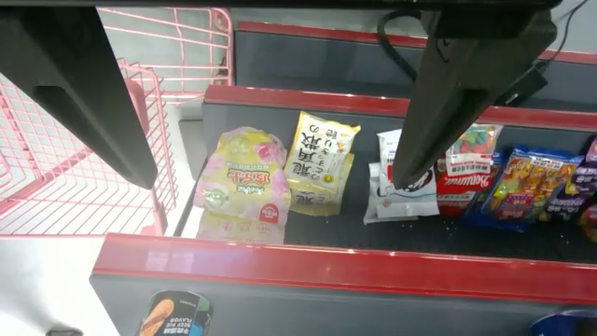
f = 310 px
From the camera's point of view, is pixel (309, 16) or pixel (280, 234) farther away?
pixel (309, 16)
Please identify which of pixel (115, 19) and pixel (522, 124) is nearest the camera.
pixel (522, 124)
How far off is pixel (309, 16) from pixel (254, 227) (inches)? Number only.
28.2
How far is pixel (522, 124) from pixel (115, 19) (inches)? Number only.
47.1
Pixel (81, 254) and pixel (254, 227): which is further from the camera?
pixel (81, 254)
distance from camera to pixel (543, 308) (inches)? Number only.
12.2
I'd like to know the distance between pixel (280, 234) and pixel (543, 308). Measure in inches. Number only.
16.2
